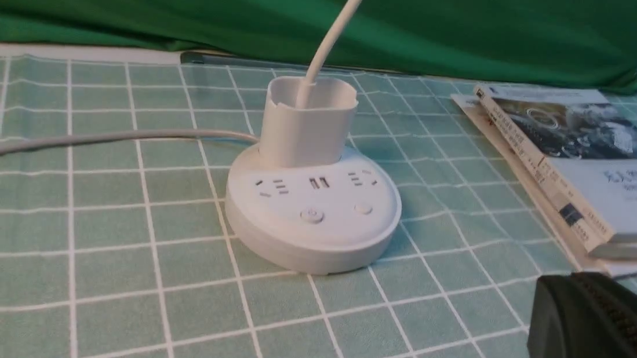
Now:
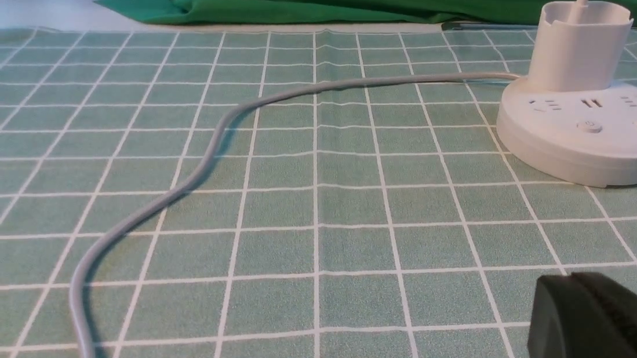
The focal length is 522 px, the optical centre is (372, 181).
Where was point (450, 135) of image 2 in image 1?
[168, 216]
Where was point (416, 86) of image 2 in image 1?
[137, 143]
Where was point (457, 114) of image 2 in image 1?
[182, 184]
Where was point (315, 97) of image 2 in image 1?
out of view
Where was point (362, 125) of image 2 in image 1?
[56, 206]
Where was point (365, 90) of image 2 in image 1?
[68, 150]
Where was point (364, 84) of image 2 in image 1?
[69, 142]
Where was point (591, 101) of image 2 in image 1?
[319, 179]
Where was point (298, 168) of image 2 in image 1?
out of view
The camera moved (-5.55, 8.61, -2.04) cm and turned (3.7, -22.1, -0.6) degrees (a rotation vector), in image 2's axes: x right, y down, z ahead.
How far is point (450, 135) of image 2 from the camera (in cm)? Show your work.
In image 1: (168, 216)
Lens distortion: small
Corrected for the turn = (168, 216) rotated by (-3.7, 22.1, 0.6) degrees = (378, 246)
Disparity in y = 246 - 135 = 111 px
Pixels from centre = 246 - 181 = 65 px
Depth = (focal length * move down - pixels from centre * move ahead) / disparity = (522 * 8.61 - 65 * (-2.04)) / 111 = (4494.42 - (-132.6)) / 111 = 4627.02 / 111 = 41.7 cm
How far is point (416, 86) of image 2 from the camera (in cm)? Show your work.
In image 1: (137, 143)
Lens distortion: small
Corrected for the turn = (137, 143) rotated by (-3.7, 22.1, 0.6) degrees = (353, 178)
Disparity in y = 178 - 86 = 92 px
Pixels from centre = 178 - 181 = -3 px
Depth = (focal length * move down - pixels from centre * move ahead) / disparity = (522 * 8.61 - (-3) * (-2.04)) / 92 = (4494.42 - 6.12) / 92 = 4488.3 / 92 = 48.8 cm
